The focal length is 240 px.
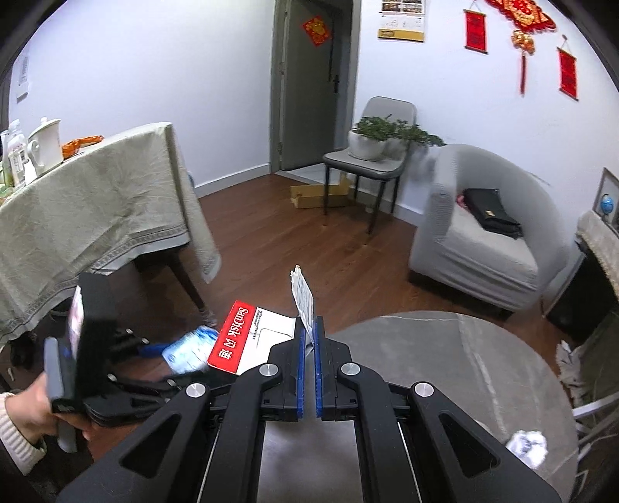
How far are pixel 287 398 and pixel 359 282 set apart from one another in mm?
1047

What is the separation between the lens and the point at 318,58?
179.5cm

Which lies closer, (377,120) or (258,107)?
(377,120)

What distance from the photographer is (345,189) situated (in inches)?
64.78

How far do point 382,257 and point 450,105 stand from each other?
1034 millimetres

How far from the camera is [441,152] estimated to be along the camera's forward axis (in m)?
0.911

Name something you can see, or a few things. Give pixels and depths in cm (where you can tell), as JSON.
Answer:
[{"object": "crumpled paper ball", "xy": [528, 445]}, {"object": "plant", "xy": [371, 155], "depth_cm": 120.1}, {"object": "round grey table", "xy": [445, 368], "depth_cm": 22.2}, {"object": "flat cardboard box", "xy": [317, 194]}, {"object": "cloth-covered dining table", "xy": [97, 209]}, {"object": "grey armchair", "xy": [484, 240], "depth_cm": 76.4}]

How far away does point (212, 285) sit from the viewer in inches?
40.50

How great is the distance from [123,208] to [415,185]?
1.574 metres

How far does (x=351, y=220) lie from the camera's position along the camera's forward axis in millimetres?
1549

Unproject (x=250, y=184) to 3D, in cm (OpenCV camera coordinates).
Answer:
(-52.8, -68.7, 202.0)

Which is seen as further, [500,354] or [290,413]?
[500,354]

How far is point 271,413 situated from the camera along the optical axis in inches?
2.67

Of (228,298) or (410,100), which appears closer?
(228,298)

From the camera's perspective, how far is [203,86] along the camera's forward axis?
4.278 ft

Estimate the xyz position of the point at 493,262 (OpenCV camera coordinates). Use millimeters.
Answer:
(734, 7, 737)

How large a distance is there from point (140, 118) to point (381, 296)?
1851 millimetres

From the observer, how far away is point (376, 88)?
1.235 meters
